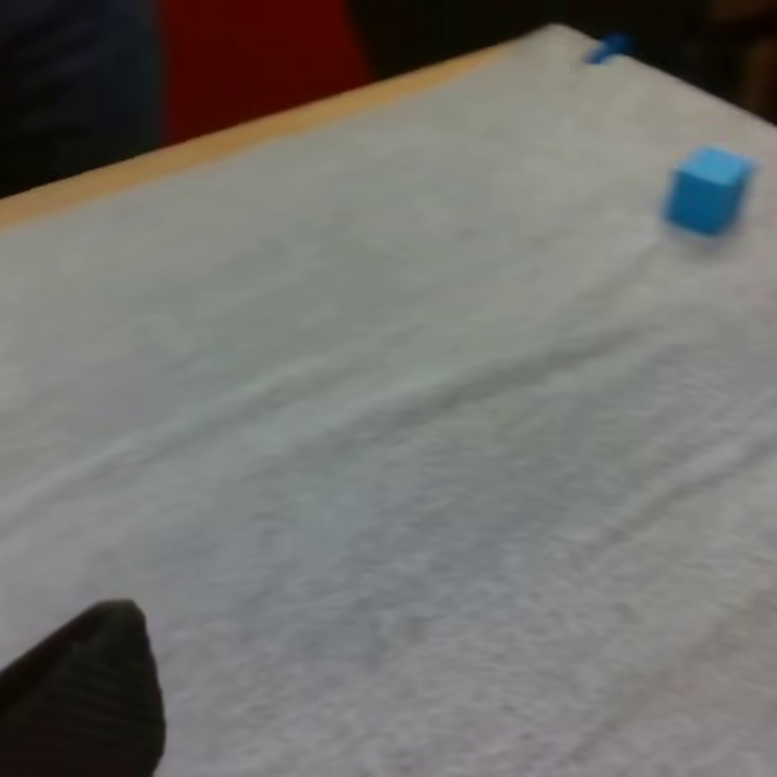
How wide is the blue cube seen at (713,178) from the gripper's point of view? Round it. Around 5 cm across.
